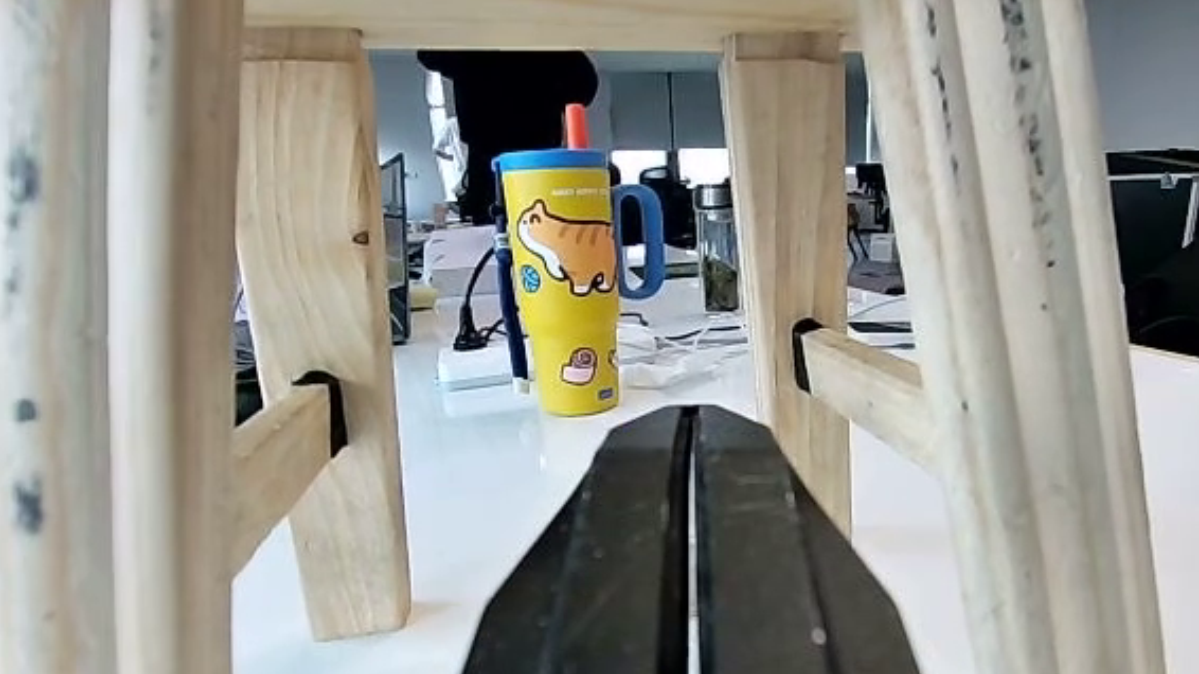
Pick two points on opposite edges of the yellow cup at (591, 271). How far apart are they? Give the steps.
True span ≈ 20.2 cm
Endpoints: (571, 151), (614, 404)
Span in pixels = √((614 − 571)² + (404 − 151)²) = 257 px
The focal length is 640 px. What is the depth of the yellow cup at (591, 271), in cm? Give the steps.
Distance = focal length × true span ÷ span in pixels = 640 × 20.2 ÷ 257 = 50.3 cm
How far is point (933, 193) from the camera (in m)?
0.099
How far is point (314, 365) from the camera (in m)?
0.199
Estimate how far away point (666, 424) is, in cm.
9.3
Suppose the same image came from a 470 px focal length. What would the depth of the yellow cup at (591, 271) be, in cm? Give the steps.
Distance = focal length × true span ÷ span in pixels = 470 × 20.2 ÷ 257 = 36.9 cm
